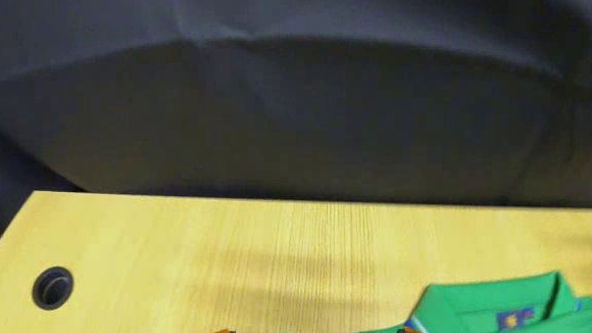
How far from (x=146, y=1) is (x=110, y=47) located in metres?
0.051

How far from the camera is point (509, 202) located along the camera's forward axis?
0.274 metres

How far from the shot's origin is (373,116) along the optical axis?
236 mm

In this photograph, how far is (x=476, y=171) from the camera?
0.838ft

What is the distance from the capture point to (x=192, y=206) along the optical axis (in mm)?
337

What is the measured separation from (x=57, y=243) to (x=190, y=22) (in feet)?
0.989

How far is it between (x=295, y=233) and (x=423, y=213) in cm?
13.3

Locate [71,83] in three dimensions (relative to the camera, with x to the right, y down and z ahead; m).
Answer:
(-0.196, -0.090, 0.229)

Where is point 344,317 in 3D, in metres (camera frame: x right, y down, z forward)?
(0.037, 0.136, 0.233)

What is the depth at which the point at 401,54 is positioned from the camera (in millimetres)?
203

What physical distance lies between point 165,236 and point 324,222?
0.532ft

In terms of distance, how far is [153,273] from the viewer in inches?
10.67

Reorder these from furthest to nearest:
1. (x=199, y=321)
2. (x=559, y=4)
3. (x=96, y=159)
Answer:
(x=96, y=159) > (x=199, y=321) > (x=559, y=4)

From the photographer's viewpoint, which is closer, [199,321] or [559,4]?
[559,4]

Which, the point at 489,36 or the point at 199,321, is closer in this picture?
the point at 489,36

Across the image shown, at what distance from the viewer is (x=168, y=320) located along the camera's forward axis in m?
0.232

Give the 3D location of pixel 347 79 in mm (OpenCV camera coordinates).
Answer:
(34, -70, 219)

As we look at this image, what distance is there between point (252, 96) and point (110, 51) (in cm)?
12.4

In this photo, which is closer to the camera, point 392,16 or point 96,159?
point 392,16

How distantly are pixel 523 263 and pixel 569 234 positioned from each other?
0.306ft

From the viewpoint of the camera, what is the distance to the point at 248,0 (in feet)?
0.612

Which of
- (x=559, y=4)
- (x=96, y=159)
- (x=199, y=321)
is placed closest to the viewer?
(x=559, y=4)

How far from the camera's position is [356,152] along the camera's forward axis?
0.258m
